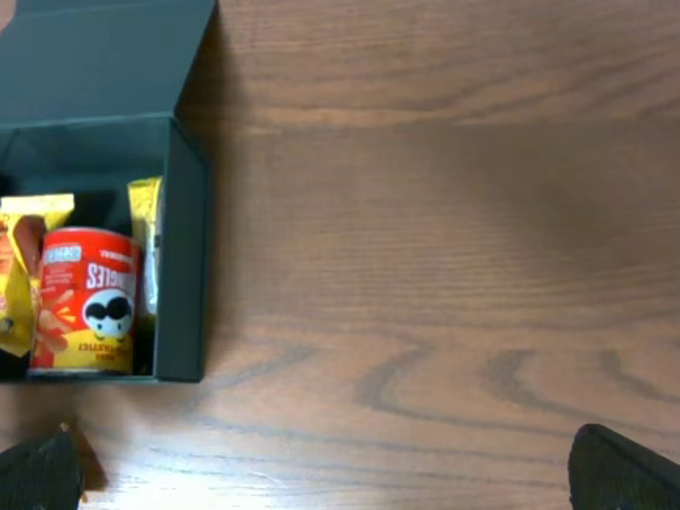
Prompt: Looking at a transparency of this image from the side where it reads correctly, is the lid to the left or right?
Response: left

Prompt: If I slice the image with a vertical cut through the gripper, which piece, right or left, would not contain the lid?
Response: right

